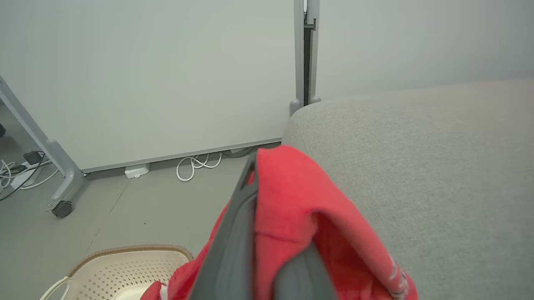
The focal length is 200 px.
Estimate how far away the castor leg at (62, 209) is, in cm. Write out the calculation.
Physical size ≈ 6.9 cm
Edges: (56, 216), (70, 202)
Size in the image = sqrt((70 - 56)^2 + (216 - 202)^2) = 20 px
Depth = focal length * physical size / size in the image = 200 * 6.9 / 20 = 69.0 cm
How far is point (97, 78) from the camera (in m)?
0.644
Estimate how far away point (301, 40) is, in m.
0.650
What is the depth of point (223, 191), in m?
0.763
